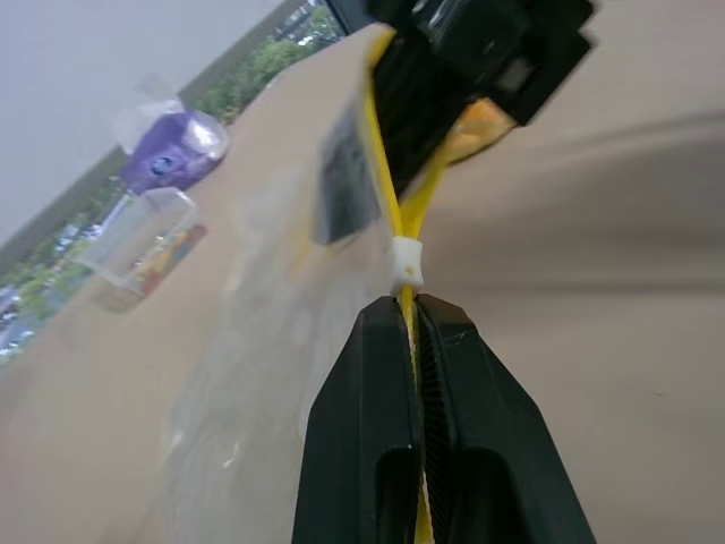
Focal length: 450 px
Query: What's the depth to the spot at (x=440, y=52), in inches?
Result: It's about 4.5 in away.
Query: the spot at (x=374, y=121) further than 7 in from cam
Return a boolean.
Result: False
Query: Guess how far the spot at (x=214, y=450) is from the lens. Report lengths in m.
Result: 0.178 m or so.
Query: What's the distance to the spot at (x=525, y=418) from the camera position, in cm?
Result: About 6.5 cm.
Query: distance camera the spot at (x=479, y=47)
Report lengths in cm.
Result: It's roughly 11.2 cm from the lens.
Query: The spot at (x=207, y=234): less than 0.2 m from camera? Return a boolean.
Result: False
